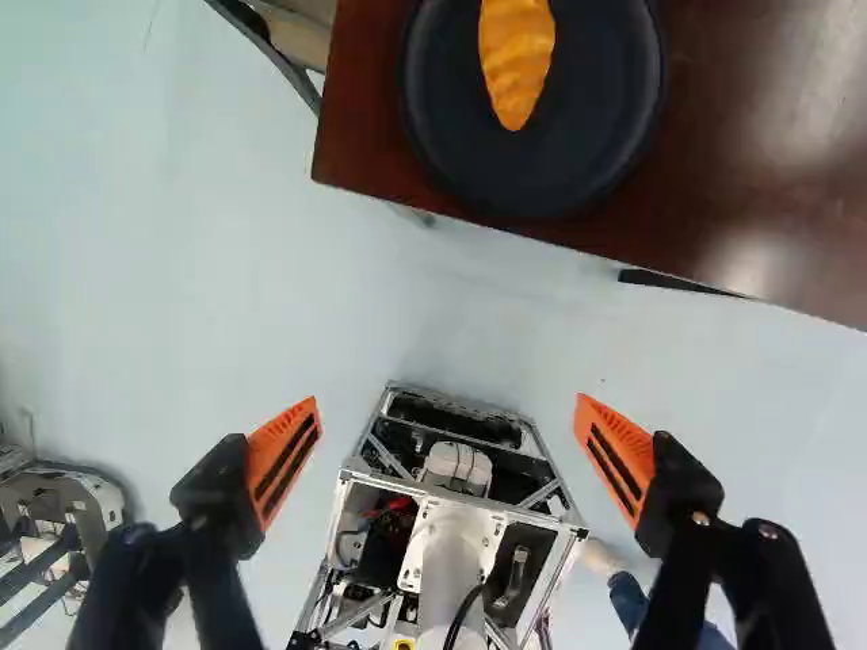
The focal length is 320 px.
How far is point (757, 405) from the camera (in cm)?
113.1
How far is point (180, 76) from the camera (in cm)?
93.8
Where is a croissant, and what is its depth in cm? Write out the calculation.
Position in the image: (515, 61)
Opposite edges: (481, 65), (549, 65)
Size in the image = 549 - 481 = 68 px
Physical size ≈ 6.1 cm
Depth = focal length × physical size / size in the image = 320 × 6.1 / 68 = 28.7 cm
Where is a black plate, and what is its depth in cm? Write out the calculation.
Position in the image: (569, 178)
Opposite edges: (401, 109), (657, 109)
Size in the image = 657 - 401 = 256 px
Physical size ≈ 24.9 cm
Depth = focal length × physical size / size in the image = 320 × 24.9 / 256 = 31.1 cm
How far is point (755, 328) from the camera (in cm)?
105.6
